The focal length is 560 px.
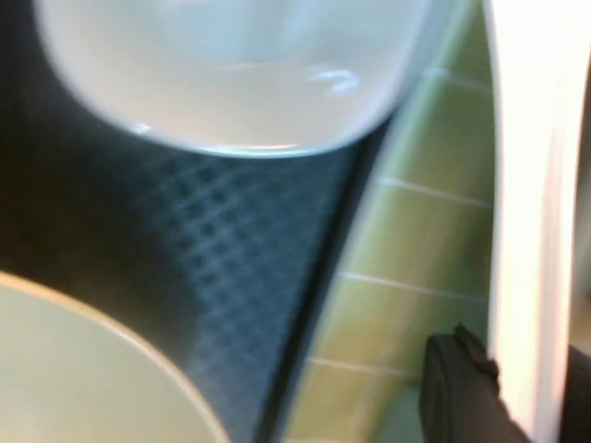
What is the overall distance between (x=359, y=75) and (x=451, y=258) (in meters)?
0.108

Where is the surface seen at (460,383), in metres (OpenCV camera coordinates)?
(0.027, 0.026, 0.091)

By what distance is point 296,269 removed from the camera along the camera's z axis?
248 millimetres

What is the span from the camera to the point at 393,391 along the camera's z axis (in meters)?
0.293

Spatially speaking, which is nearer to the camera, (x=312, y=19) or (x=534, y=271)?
(x=534, y=271)

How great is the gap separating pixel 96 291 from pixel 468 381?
0.177m

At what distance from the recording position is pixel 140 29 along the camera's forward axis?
0.630 ft

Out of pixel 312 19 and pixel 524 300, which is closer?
pixel 524 300

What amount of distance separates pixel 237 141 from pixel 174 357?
0.361ft

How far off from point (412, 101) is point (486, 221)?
2.91 inches

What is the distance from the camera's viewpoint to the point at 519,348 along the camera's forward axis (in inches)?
4.20

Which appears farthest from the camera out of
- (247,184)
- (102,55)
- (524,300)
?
(247,184)

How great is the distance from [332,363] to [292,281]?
0.056 meters

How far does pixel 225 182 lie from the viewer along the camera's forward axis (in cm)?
22.6

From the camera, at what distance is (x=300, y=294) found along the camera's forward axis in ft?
0.831

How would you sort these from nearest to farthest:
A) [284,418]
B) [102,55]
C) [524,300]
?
[524,300] → [102,55] → [284,418]

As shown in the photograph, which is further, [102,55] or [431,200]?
[431,200]

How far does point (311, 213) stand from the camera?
0.787ft

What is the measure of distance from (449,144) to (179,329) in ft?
0.474

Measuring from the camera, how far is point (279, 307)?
25.3 centimetres

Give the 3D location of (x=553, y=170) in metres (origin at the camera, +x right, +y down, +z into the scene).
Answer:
(0.051, -0.010, 0.111)

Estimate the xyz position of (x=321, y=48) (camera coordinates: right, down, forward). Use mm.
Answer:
(10, -64, 207)

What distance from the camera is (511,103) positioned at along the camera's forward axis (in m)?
0.112
